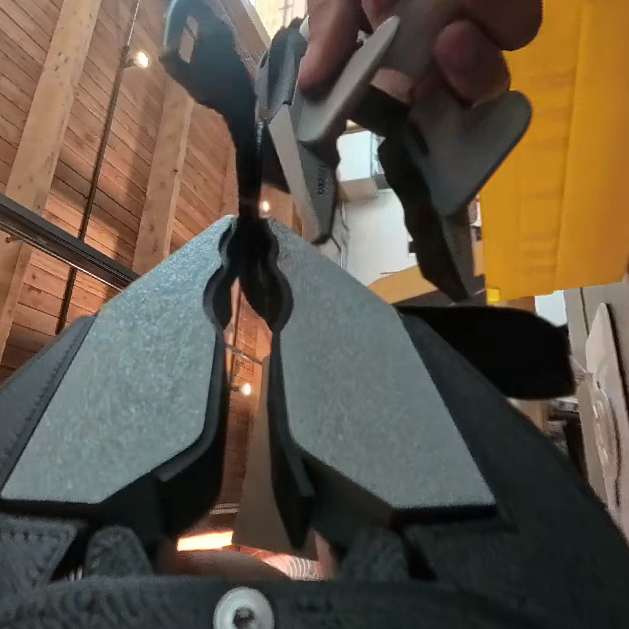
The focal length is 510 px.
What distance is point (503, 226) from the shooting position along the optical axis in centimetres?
38.6

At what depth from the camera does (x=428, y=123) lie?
0.688ft

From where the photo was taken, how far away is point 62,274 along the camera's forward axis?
10.645ft

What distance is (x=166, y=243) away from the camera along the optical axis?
3883 millimetres

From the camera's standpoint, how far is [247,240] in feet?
0.409

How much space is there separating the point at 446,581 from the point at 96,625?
3.8 centimetres

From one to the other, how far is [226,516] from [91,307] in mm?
2054

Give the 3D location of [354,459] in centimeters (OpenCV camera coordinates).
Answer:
(0.5, 1.9, 7.3)

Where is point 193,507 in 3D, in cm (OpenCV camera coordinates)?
(-1.8, 2.7, 7.5)

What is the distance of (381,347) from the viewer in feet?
0.301

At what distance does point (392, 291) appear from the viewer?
642mm

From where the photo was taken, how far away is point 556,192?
0.356 metres

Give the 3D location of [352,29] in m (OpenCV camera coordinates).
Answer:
(0.013, -0.108, 0.185)

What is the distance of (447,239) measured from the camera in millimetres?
185
